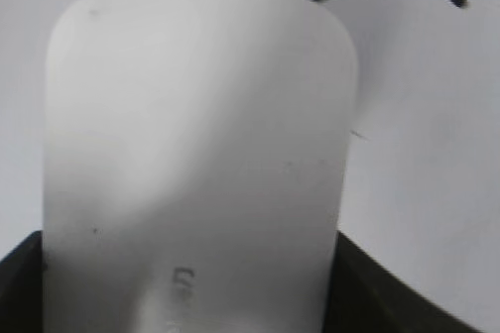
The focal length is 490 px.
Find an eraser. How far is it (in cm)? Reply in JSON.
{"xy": [197, 186], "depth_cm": 9.8}
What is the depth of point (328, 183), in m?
0.097
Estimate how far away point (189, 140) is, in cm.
9.7
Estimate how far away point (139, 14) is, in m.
0.095
